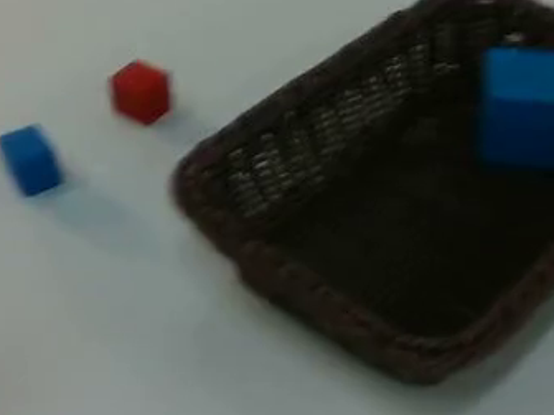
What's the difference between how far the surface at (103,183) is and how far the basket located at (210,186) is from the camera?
8.8 centimeters
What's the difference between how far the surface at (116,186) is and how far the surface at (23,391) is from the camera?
12.0 centimeters
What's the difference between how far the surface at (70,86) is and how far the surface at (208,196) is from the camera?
17.5 centimeters
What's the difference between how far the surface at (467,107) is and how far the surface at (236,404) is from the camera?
16.9 centimeters
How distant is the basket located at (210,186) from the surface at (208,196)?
1.3 centimeters
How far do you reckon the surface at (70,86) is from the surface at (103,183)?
10.9 centimeters
